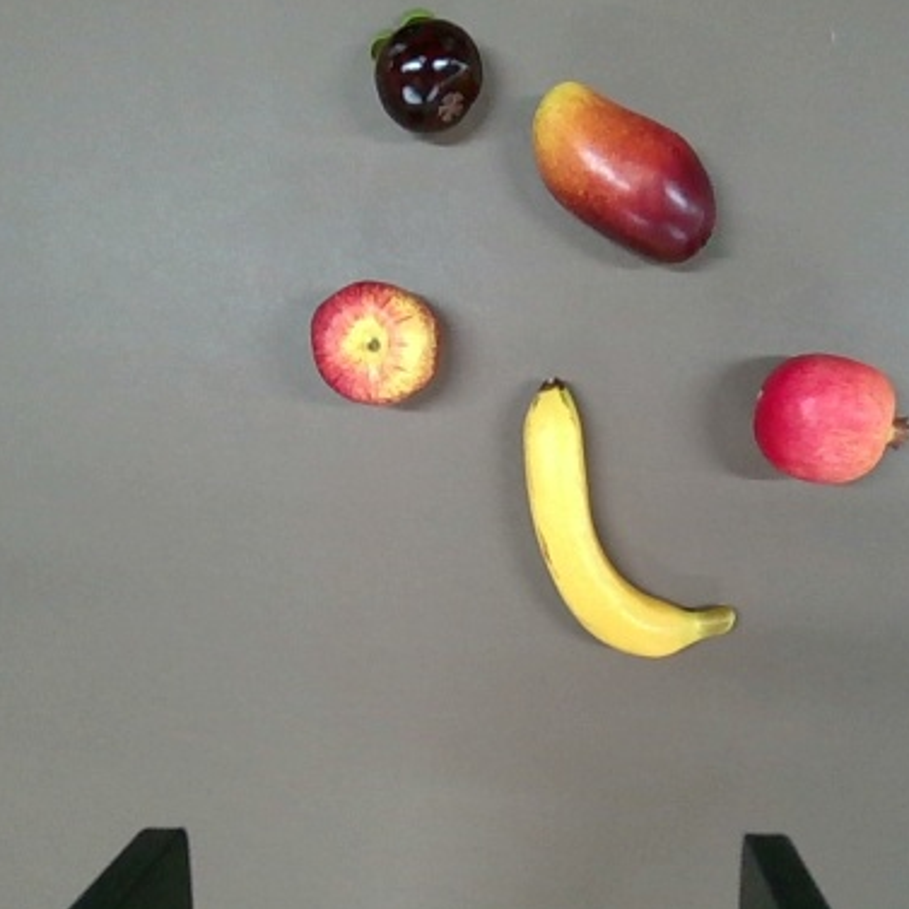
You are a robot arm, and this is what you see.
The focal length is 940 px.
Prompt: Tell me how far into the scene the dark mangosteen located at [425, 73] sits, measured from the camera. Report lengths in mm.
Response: Estimated at 513 millimeters.

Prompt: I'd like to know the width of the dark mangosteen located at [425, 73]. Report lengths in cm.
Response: About 5.9 centimeters.

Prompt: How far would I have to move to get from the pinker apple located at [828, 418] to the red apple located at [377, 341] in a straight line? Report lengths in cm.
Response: approx 25.4 centimeters

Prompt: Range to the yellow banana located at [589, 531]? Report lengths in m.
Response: The camera is 0.571 meters from the yellow banana located at [589, 531].

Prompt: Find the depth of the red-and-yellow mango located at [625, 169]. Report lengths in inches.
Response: Its depth is about 20.1 inches.

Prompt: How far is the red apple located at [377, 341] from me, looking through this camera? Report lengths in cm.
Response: Estimated at 52.5 centimeters.

